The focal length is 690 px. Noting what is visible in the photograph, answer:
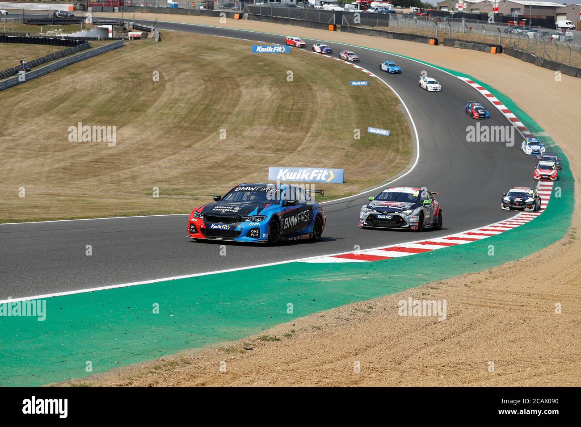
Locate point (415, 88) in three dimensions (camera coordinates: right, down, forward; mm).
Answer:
(11528, -11528, 63469)

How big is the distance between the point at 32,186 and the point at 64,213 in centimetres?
1277

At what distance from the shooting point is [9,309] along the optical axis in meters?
8.62

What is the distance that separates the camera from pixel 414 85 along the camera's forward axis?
2532 inches

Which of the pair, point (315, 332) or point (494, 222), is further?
point (494, 222)

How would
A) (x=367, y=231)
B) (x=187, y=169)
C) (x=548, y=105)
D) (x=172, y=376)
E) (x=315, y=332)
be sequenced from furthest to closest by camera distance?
(x=548, y=105)
(x=187, y=169)
(x=367, y=231)
(x=315, y=332)
(x=172, y=376)

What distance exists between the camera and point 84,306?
9031 millimetres

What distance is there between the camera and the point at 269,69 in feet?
217

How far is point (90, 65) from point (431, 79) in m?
31.2

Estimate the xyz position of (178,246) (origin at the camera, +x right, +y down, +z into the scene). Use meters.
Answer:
(-2.38, 0.71, 14.71)

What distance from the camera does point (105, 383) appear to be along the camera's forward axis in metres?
6.24

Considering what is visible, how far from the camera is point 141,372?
662 cm

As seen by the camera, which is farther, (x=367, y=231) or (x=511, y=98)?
(x=511, y=98)

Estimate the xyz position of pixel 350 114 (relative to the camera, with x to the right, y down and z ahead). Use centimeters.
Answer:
(480, -794, 5509)

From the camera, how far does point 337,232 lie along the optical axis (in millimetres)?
19422

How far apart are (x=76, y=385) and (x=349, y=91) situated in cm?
5633

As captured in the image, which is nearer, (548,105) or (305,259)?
(305,259)

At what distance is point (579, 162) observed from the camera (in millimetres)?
46406

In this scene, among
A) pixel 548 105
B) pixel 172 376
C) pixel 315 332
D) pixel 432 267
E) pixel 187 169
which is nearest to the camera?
pixel 172 376

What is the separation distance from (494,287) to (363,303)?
2.72 meters

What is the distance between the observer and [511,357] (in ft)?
24.7

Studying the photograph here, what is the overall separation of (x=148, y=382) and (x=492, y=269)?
9140mm

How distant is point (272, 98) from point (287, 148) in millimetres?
12645
